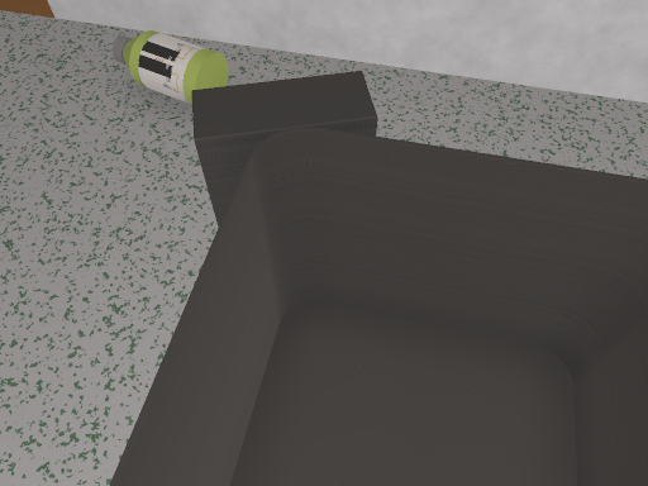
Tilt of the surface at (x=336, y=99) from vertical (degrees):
90
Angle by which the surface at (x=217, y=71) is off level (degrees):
90
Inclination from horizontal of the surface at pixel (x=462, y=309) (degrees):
90
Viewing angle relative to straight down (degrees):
35
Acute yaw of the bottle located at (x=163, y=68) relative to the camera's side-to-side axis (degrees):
28
